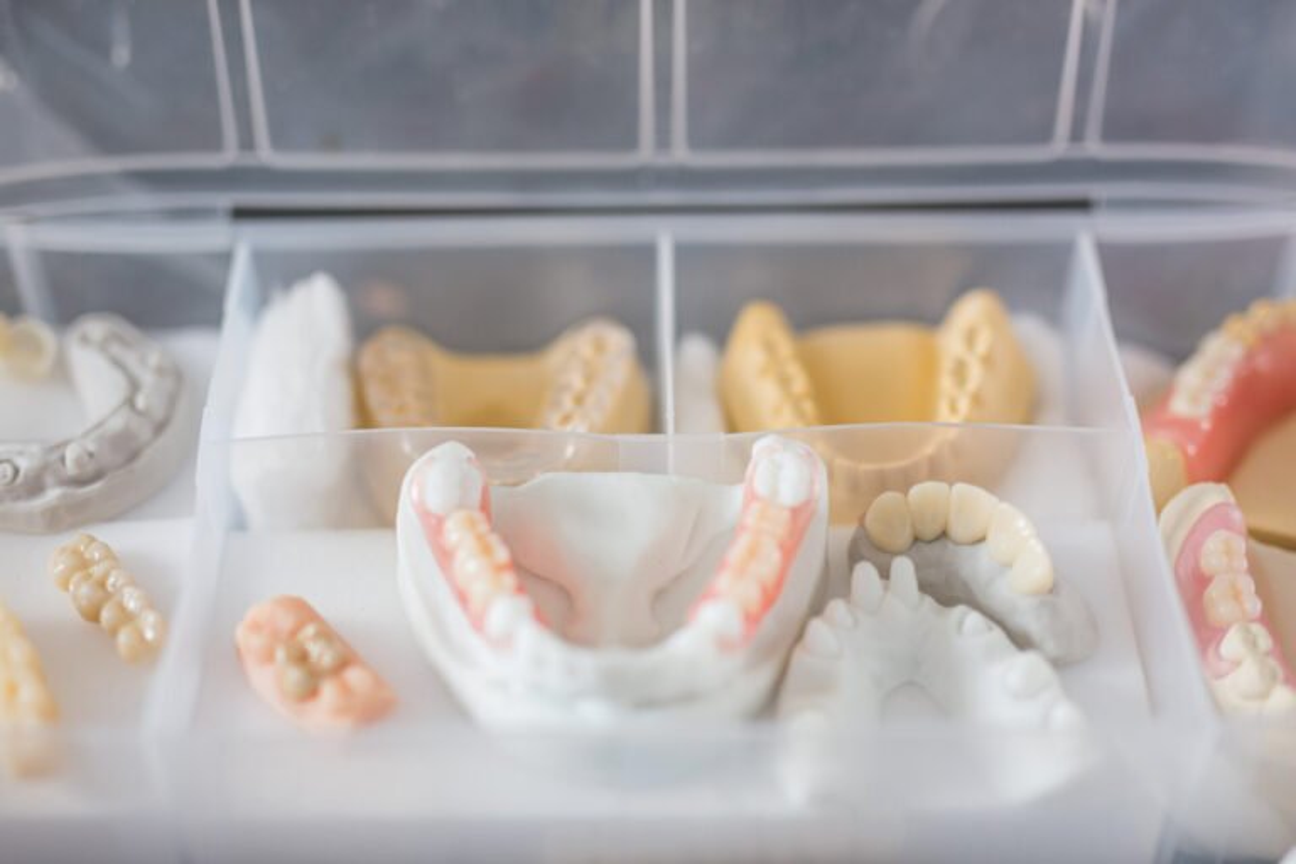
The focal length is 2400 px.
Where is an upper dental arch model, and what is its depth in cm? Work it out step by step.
Position in the image: (620, 579)
Endpoints: (404, 593), (822, 572)
Apparent size = √((822 - 404)² + (593 - 572)²) = 419 px
Real size ≈ 6.6 cm
Distance = focal length × real size / apparent size = 2400 × 6.6 / 419 = 37.8 cm
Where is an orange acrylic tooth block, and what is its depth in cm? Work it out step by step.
Position in the image: (307, 669)
Endpoints: (243, 616), (378, 719)
Apparent size = √((378 - 243)² + (719 - 616)²) = 170 px
Real size ≈ 2.7 cm
Distance = focal length × real size / apparent size = 2400 × 2.7 / 170 = 38.1 cm
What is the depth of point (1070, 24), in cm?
45.0
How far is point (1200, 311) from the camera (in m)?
0.47
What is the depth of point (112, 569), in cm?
40.1
